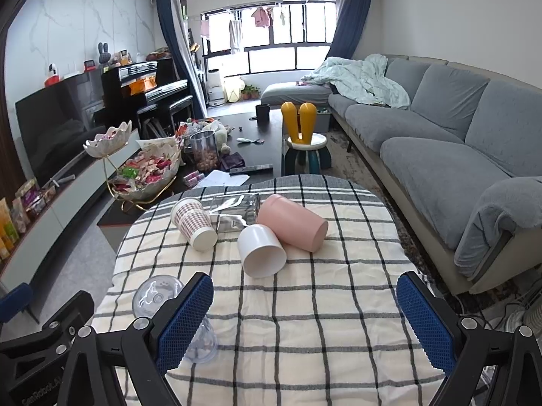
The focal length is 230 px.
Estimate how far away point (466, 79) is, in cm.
111.8
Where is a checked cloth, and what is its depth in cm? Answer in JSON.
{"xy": [319, 355], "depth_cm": 25.2}
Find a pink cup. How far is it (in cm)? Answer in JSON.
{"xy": [293, 224], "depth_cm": 37.1}
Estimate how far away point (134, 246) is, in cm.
40.0
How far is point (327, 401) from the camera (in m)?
0.201
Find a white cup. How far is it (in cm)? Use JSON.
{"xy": [262, 253], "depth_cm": 32.9}
